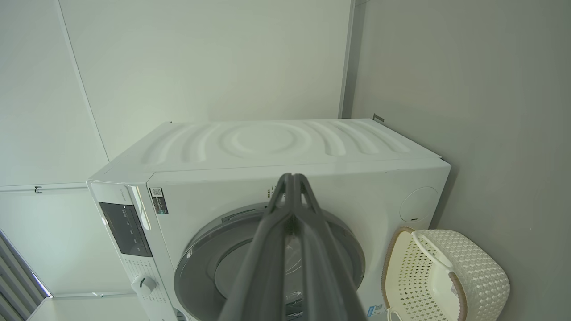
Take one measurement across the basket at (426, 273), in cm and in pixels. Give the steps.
True span ≈ 27.1 cm
Edges: (382, 273), (505, 273)
Span in pixels = 505 - 382 = 123 px
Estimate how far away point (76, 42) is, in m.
0.753
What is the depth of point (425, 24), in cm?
60.4
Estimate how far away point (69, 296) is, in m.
1.154
